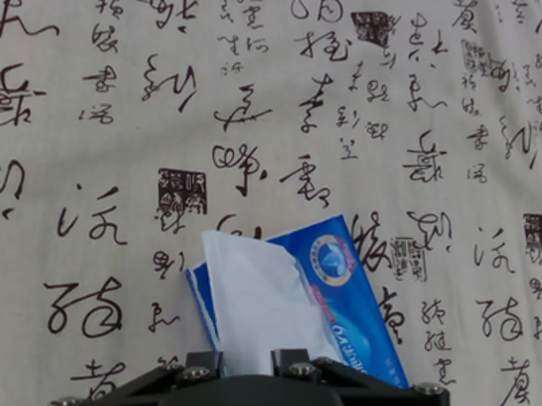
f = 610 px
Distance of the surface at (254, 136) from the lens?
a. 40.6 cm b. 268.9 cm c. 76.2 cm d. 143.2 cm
a
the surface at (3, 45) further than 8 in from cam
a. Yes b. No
a
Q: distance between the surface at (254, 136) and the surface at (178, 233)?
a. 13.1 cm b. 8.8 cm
b
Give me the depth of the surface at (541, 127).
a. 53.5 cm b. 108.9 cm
a
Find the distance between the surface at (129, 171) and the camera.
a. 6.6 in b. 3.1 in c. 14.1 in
c
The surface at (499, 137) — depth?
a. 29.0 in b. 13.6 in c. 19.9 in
c
